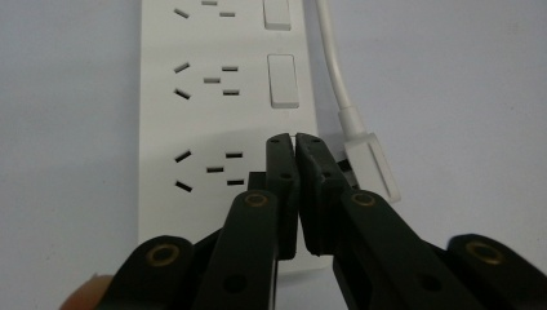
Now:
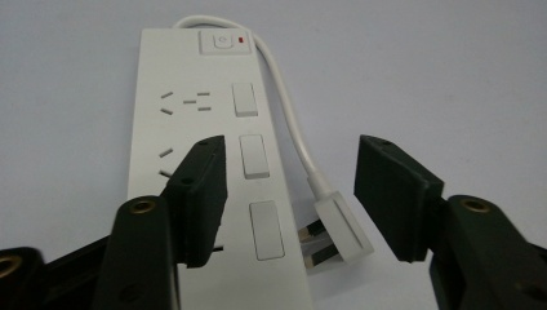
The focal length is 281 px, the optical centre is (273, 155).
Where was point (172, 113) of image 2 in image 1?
[188, 16]
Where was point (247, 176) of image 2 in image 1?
[273, 104]
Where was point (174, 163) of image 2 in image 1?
[192, 81]
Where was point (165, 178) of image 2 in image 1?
[182, 99]
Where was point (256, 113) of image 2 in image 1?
[288, 26]
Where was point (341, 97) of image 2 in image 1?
[387, 14]
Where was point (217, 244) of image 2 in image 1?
[236, 177]
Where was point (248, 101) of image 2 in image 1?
[280, 10]
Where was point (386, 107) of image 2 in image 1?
[437, 33]
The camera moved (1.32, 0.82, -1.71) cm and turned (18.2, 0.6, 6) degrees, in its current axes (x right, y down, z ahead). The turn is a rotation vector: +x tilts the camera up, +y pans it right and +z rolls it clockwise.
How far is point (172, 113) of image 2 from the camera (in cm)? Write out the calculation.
Same point in image 1: (188, 16)
Lens distortion: small
Without the rotation = (188, 16) rotated by (-18.2, -0.6, -6) degrees = (184, 123)
Shift in x = 184 - 172 = 12 px
Pixels from centre = 184 - 273 = -89 px
Depth = (focal length * move right - pixels from centre * move ahead) / shift = (281 * 1.32 - (-89) * (-1.71)) / 12 = (370.92 - 152.19) / 12 = 218.73 / 12 = 18.2 cm
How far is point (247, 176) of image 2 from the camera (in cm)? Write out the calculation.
Same point in image 1: (273, 104)
Lens distortion: small
Without the rotation = (273, 104) rotated by (-18.2, -0.6, -6) degrees = (269, 194)
Shift in x = 269 - 247 = 22 px
Pixels from centre = 269 - 273 = -4 px
Depth = (focal length * move right - pixels from centre * move ahead) / shift = (281 * 1.32 - (-4) * (-1.71)) / 22 = (370.92 - 6.84) / 22 = 364.08 / 22 = 16.5 cm
